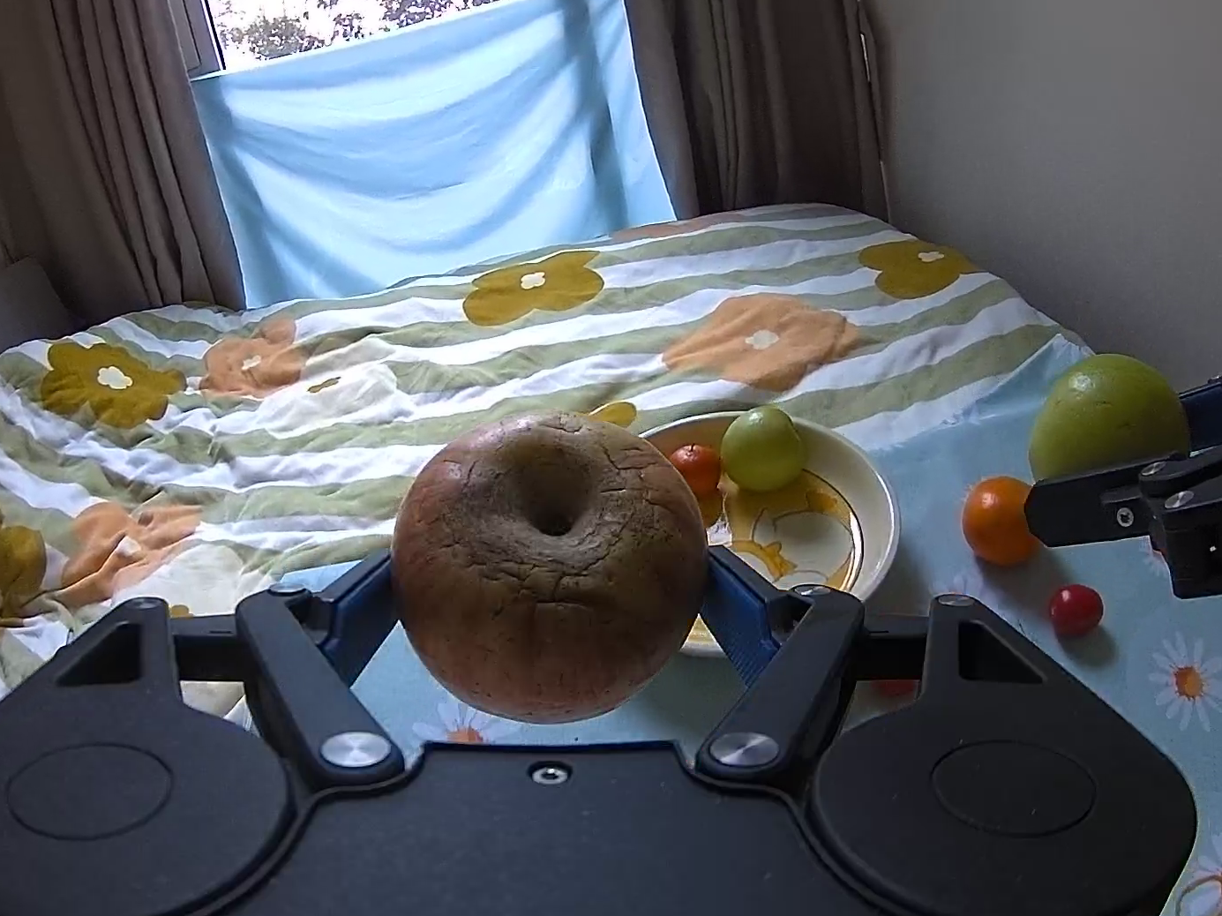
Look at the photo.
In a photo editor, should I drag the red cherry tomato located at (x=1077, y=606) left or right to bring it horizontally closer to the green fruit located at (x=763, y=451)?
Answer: left
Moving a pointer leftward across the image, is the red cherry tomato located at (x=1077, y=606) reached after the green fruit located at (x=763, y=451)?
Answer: no
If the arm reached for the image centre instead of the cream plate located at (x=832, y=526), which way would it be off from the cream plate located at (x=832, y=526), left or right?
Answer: left
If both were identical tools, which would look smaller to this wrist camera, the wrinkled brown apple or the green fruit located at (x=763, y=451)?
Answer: the green fruit
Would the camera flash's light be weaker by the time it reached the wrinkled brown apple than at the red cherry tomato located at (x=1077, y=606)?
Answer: no
